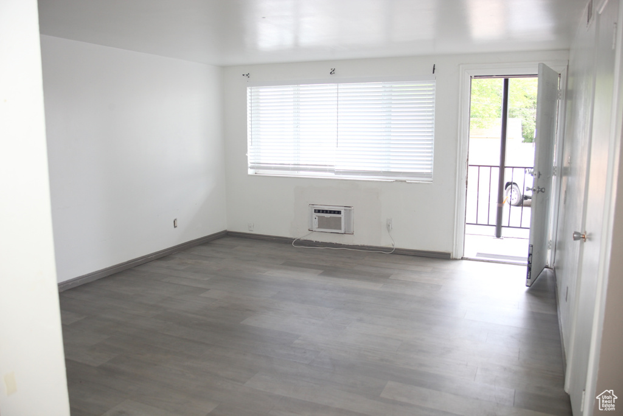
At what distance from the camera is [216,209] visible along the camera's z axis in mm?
6262

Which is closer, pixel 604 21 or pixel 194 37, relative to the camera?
pixel 604 21

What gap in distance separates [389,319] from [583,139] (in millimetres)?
1830

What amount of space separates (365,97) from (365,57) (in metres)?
0.47

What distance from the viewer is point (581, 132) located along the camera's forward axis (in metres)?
2.72

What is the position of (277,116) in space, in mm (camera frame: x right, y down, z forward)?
(-447, -1196, 5996)

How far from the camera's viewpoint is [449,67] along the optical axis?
16.6 feet

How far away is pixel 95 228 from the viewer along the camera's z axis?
14.7 ft

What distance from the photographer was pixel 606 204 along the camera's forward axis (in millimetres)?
1682

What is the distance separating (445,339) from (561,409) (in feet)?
3.05

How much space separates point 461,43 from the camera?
4.30 meters

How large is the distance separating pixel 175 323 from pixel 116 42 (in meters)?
2.64

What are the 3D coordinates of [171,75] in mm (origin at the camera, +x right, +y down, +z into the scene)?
(-1613, -1525, 5297)

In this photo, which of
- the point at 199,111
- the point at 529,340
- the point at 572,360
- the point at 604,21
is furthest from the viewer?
the point at 199,111

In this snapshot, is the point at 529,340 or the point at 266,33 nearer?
the point at 529,340

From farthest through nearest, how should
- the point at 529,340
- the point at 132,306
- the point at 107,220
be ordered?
the point at 107,220, the point at 132,306, the point at 529,340

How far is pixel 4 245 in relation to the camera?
1302mm

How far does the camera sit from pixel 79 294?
162 inches

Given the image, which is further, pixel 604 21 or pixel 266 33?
pixel 266 33

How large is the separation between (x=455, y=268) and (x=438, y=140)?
143 cm

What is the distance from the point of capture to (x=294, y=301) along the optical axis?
3941mm

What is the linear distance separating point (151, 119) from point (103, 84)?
0.69 m

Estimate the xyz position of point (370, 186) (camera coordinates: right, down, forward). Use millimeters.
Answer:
(718, -258, 5578)
